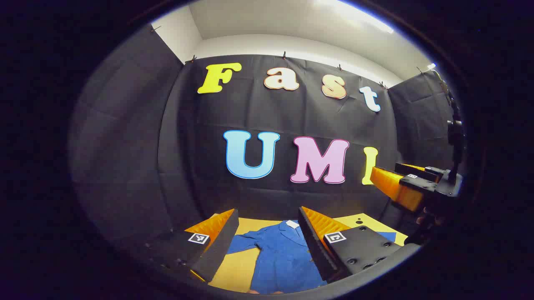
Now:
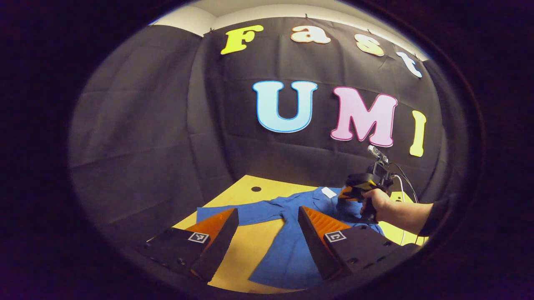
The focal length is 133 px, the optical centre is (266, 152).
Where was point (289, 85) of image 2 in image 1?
[256, 136]
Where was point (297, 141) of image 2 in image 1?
[261, 185]
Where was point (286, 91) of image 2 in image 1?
[253, 141]
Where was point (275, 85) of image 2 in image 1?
[243, 135]
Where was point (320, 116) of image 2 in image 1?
[281, 164]
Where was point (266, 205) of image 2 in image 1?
[241, 238]
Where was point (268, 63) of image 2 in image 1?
[239, 111]
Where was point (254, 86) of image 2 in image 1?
[225, 135]
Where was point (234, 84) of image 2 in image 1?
[206, 129]
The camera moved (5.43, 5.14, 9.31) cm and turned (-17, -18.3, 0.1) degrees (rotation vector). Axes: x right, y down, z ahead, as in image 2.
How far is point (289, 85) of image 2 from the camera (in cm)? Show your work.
Same point in image 1: (256, 136)
Lens distortion: too large to triangulate
Depth ~ 56.4 cm
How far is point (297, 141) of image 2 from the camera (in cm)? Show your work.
Same point in image 1: (261, 185)
Lens distortion: too large to triangulate
Depth ~ 64.1 cm
